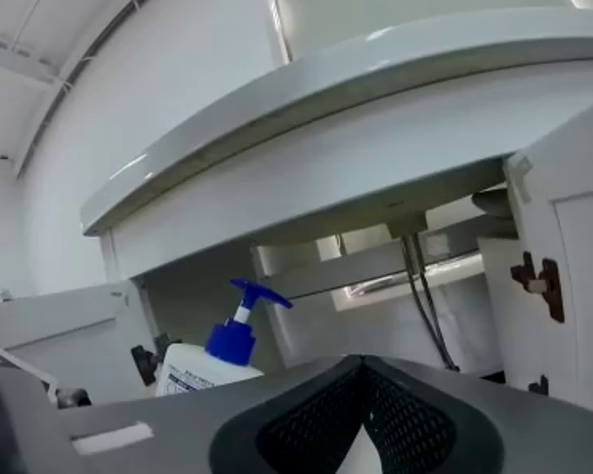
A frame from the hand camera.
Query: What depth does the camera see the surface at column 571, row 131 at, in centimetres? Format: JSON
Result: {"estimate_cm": 7.8}
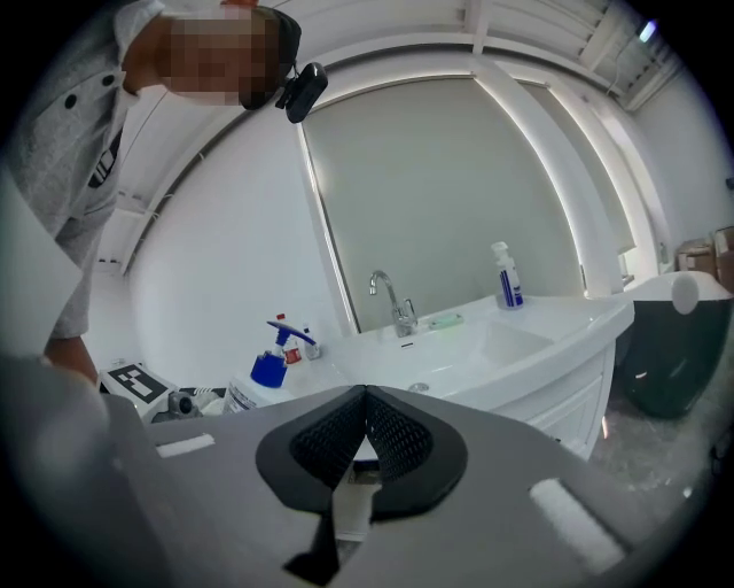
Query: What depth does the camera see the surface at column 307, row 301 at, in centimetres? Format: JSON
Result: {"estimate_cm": 79.9}
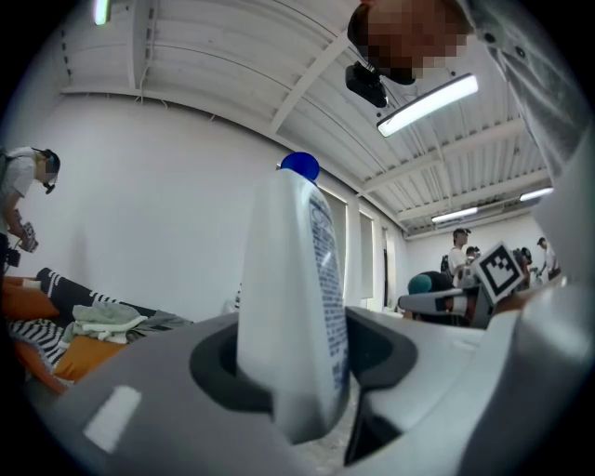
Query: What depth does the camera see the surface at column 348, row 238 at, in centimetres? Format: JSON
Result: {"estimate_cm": 241.0}
